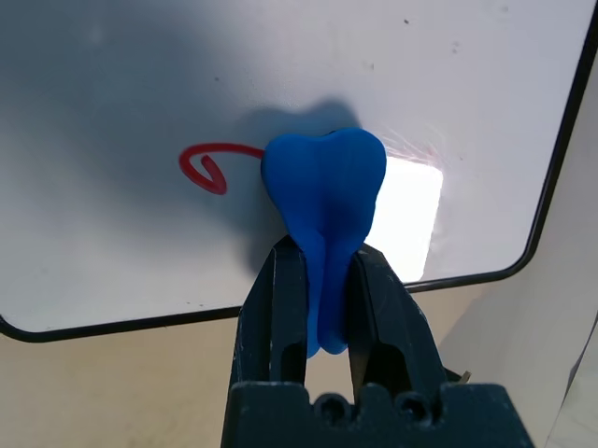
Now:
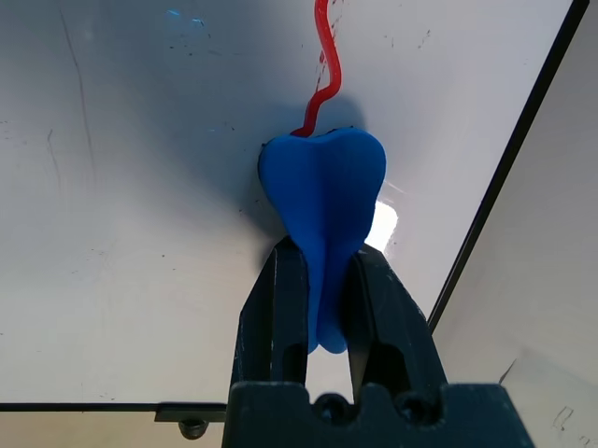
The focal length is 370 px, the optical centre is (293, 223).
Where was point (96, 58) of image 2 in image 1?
out of view
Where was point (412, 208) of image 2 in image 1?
[470, 45]
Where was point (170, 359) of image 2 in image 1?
[232, 288]
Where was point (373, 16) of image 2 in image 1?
out of view
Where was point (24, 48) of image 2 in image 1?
out of view
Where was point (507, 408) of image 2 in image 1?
on the gripper
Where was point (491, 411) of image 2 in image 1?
on the gripper
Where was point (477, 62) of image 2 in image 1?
out of view
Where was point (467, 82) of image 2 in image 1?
out of view
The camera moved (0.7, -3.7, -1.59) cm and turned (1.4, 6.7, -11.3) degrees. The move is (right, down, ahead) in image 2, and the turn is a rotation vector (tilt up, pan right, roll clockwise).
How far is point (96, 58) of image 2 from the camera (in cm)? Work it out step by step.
Same point in image 1: out of view, so can't triangulate
Depth by eye ≈ 10.1 cm
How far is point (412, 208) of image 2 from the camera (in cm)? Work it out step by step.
Same point in image 1: (470, 45)
Lens distortion: small
Corrected for the turn = (470, 45) rotated by (-1.4, -6.7, 11.3) degrees = (446, 96)
Disparity in y = 96 − 208 = -112 px
Pixels from centre = 96 − 223 = -127 px
Depth = (focal length × move down − pixels from centre × move ahead) ÷ disparity = (370 × (-3.7) − (-127) × (-1.59)) ÷ (-112) = (-1369 − 201.93) ÷ (-112) = -1570.93 ÷ (-112) = 14.0 cm
